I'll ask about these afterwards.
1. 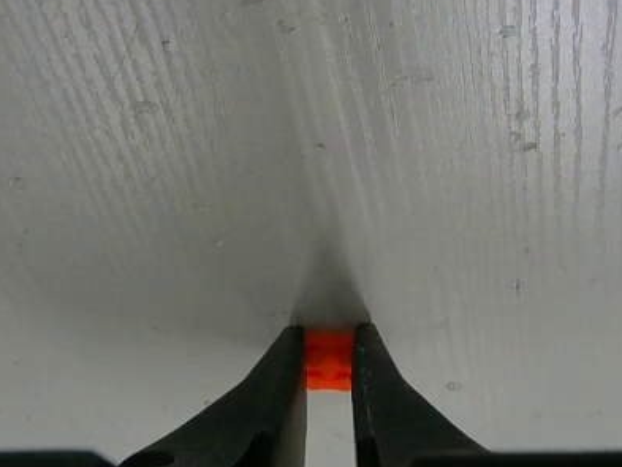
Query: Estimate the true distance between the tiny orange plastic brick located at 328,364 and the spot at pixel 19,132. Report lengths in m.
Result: approximately 0.081 m
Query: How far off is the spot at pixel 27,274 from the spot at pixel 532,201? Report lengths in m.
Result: approximately 0.110 m
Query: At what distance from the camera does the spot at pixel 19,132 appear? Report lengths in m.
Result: approximately 0.123 m
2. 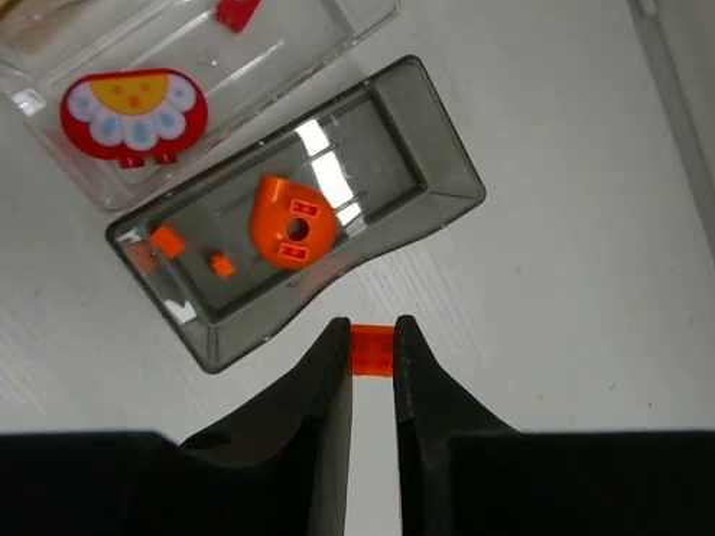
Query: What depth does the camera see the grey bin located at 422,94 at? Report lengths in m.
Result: approximately 0.273 m
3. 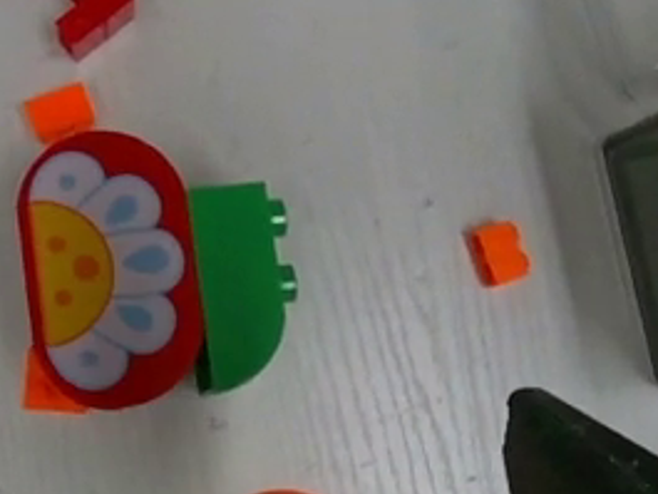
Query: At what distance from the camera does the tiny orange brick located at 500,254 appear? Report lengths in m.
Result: approximately 0.268 m
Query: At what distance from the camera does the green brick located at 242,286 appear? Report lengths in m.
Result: approximately 0.224 m
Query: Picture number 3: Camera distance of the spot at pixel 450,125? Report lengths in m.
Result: approximately 0.275 m
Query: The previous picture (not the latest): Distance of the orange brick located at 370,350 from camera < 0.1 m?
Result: no
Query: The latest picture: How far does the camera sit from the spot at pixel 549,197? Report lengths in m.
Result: approximately 0.279 m
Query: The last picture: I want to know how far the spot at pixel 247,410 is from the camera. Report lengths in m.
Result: approximately 0.255 m
